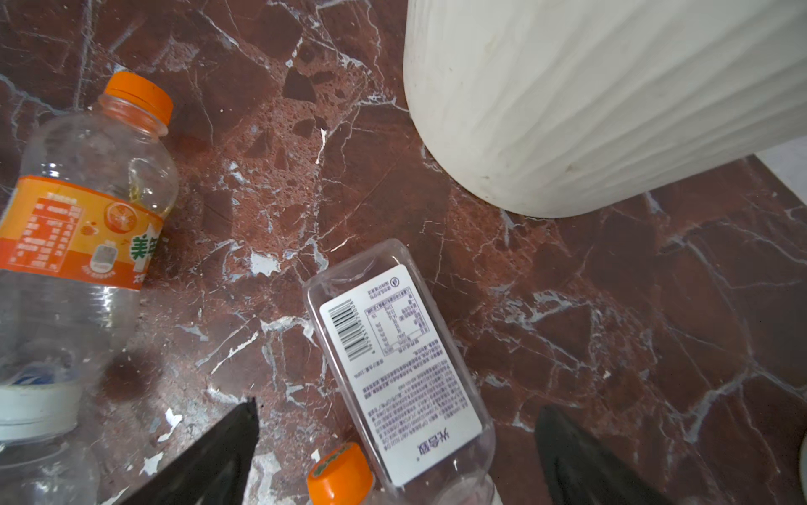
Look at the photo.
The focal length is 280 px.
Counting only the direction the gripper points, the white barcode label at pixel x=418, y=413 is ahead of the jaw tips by 4 cm.
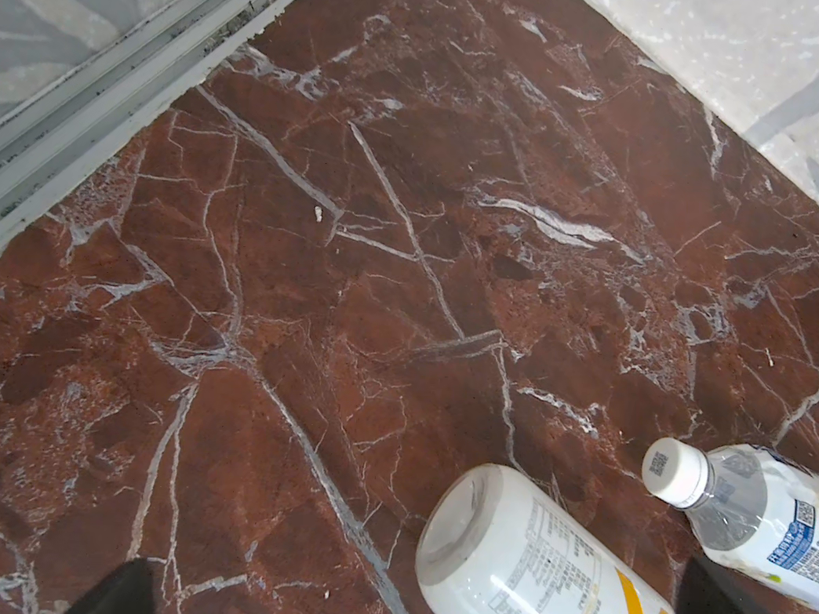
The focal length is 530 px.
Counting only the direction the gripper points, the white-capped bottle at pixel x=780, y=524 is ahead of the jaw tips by 12 cm.
